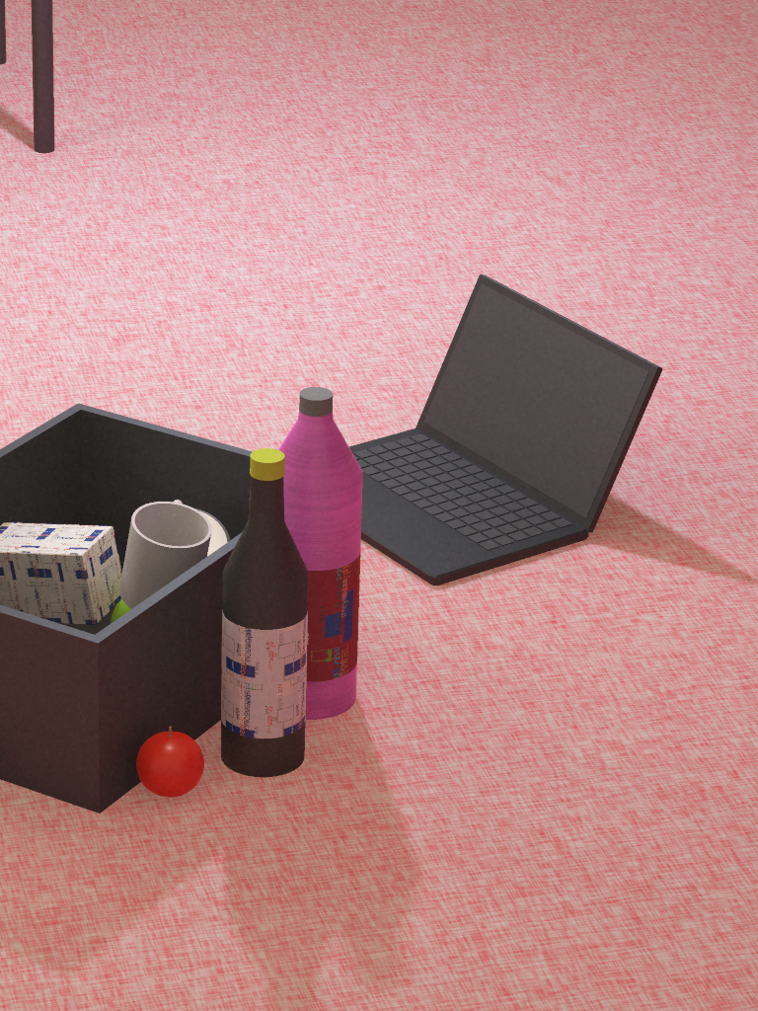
[INFO] the box at x=59, y=571 depth estimate (m): 3.03
[INFO] viewer distance to the mug at x=162, y=548 (m): 2.97
[INFO] farthest of point x=448, y=569 and point x=675, y=989: point x=448, y=569
[INFO] the bottle at x=326, y=548 distance from the mug at x=162, y=548 (m): 0.15
[INFO] the bottle at x=326, y=548 distance from lens (m): 2.94
